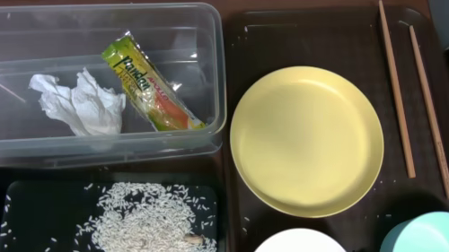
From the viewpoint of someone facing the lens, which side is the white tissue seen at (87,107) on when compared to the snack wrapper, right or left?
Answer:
right
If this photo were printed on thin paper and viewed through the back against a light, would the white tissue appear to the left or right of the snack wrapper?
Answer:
right
